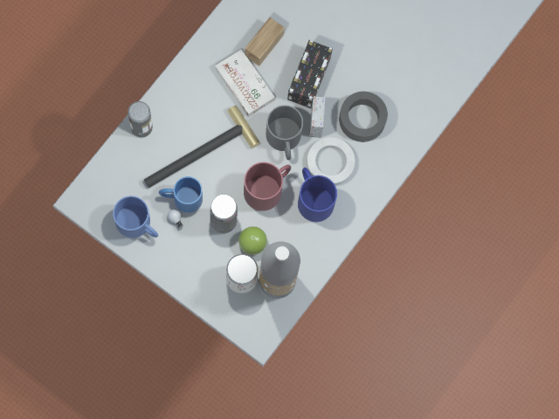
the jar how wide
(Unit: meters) The jar: about 0.06 m.
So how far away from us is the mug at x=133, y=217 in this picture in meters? I'd estimate 3.80 m.
